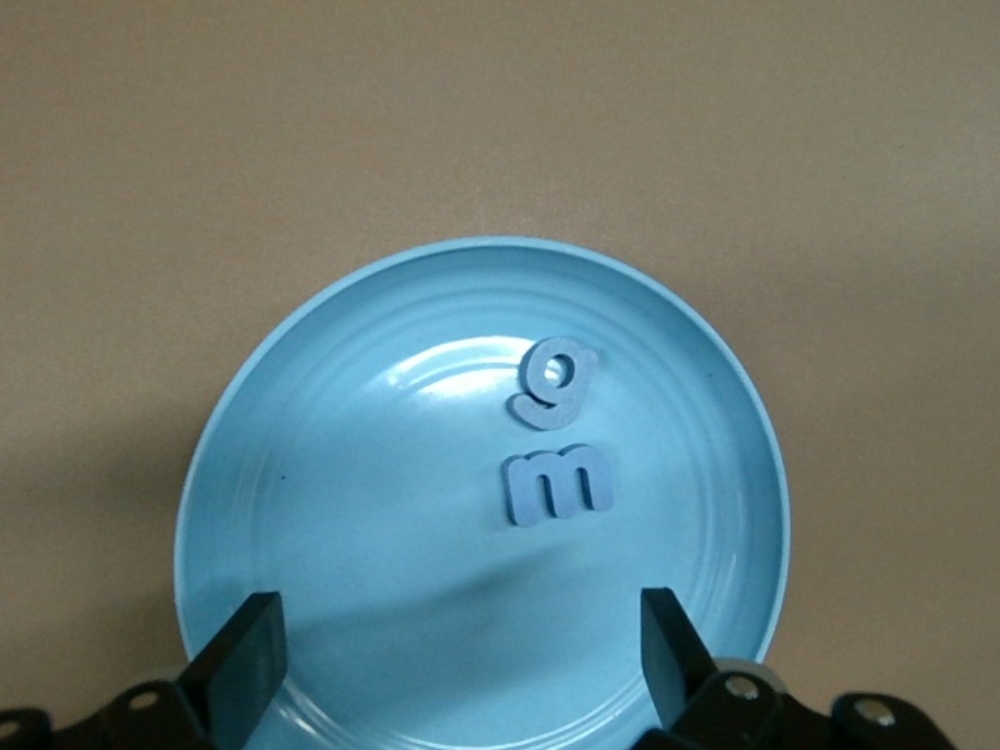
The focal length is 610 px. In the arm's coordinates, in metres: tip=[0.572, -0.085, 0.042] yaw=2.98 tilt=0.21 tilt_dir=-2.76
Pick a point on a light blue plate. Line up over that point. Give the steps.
Light blue plate: pixel (449, 625)
Spot straight below the gripper: (448, 552)
Error right in the picture ≈ 0.000 m
Error up in the picture ≈ -0.025 m
Picture right, in the arm's axes = (cos(yaw), sin(yaw)) = (cos(2.98), sin(2.98)) = (-0.987, 0.161)
Picture up, in the arm's axes = (-sin(yaw), cos(yaw)) = (-0.161, -0.987)
Move = error right × picture right + error up × picture up = 0.000 × (-0.987, 0.161) + (-0.025) × (-0.161, -0.987) = (0.004, 0.025) m
Target = tip + move = (0.572, -0.085) + (0.004, 0.025) = (0.576, -0.060) m
Length of the move = √(0.004² + 0.025²) = 0.025 m
Lined up to begin with (within 0.02 m)? 0.025 ≥ 0.02, so no
